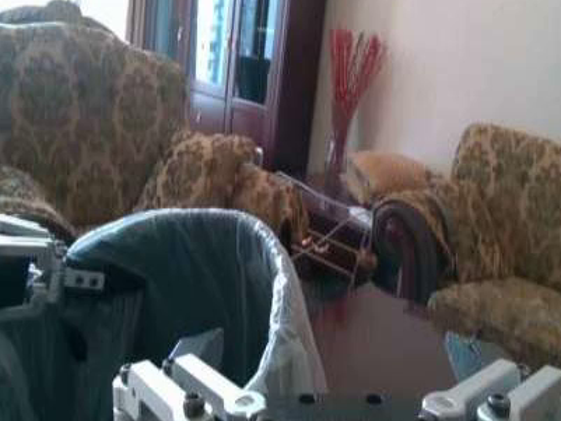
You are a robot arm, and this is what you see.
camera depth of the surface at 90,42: 1.78 m
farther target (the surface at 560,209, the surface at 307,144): The surface at 307,144
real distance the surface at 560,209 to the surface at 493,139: 0.41 m
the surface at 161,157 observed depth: 1.95 m
